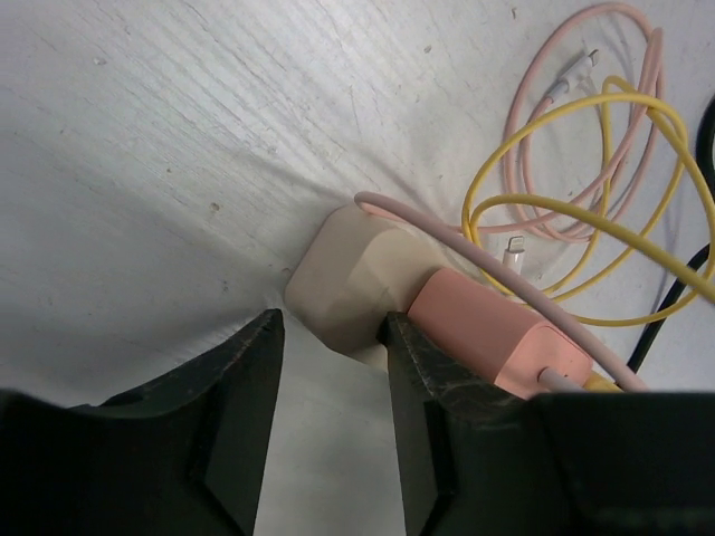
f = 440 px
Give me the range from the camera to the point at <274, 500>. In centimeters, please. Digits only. 19.3
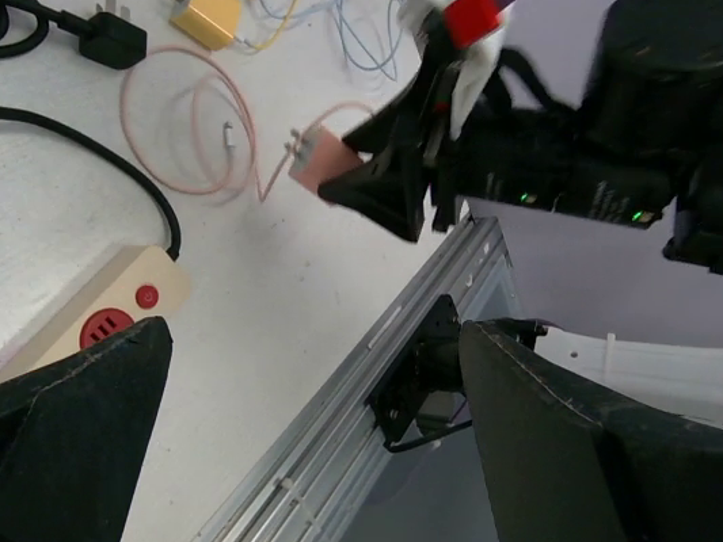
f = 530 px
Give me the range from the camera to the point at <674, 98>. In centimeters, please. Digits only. 22.8
